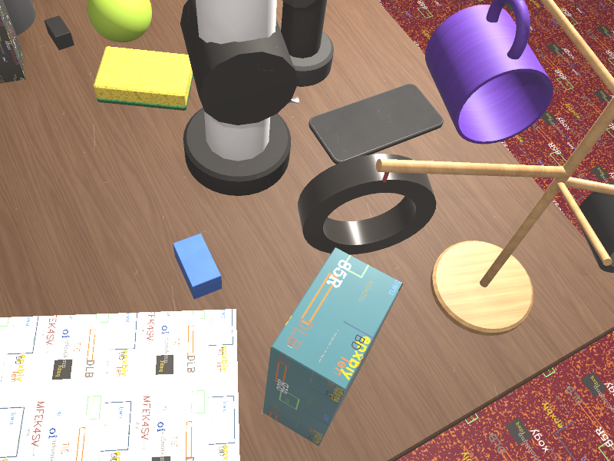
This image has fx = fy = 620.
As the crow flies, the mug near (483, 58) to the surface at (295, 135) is 308 mm.
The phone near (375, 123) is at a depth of 766 mm.
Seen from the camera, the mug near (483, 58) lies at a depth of 487 mm.
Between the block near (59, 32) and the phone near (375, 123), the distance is 414 mm.
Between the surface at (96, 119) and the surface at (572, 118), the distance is 1584 mm.
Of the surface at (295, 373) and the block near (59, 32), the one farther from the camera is the block near (59, 32).
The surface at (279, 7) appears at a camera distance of 876 mm.
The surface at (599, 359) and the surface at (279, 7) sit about 1136 mm from each other.
